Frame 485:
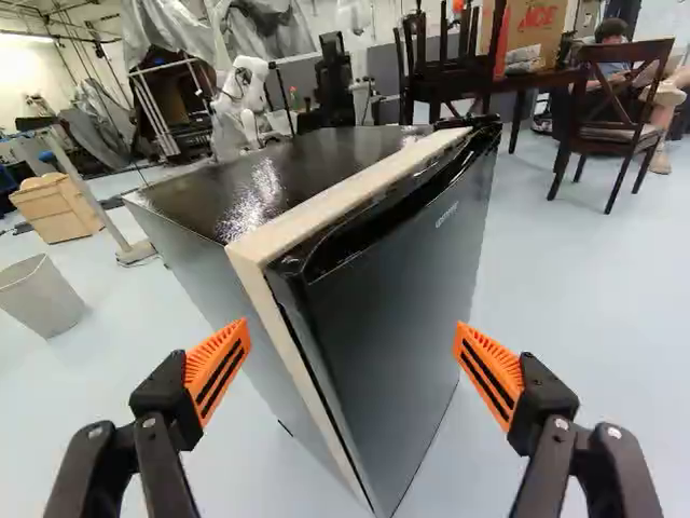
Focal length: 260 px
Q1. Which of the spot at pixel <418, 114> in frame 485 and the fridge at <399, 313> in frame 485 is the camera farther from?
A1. The spot at pixel <418, 114> in frame 485

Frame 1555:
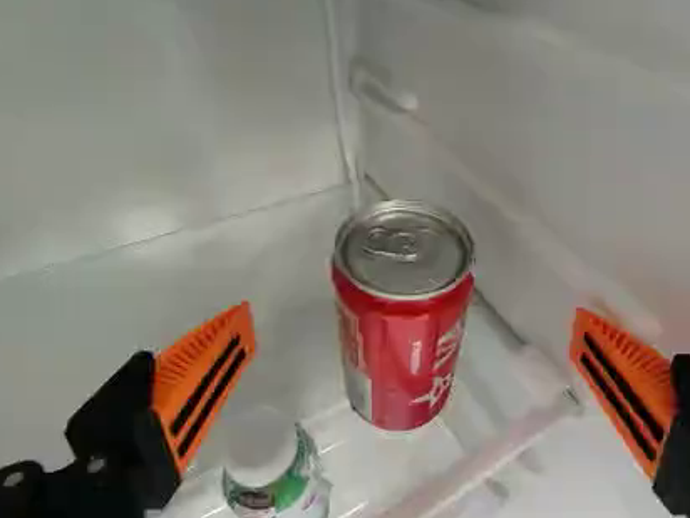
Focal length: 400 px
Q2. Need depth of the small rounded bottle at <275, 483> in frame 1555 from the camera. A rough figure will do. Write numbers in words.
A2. Twenty-four centimetres

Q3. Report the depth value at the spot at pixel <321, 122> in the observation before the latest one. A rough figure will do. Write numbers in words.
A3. Two hundred fifty-six centimetres

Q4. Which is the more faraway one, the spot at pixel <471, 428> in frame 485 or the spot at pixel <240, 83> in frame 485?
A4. The spot at pixel <240, 83> in frame 485

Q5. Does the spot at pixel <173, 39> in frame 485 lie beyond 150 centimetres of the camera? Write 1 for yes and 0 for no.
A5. 1

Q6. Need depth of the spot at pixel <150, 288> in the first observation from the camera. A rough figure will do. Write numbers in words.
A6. One hundred sixty-five centimetres

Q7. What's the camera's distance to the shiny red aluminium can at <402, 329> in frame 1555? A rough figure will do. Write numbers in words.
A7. Fourteen centimetres

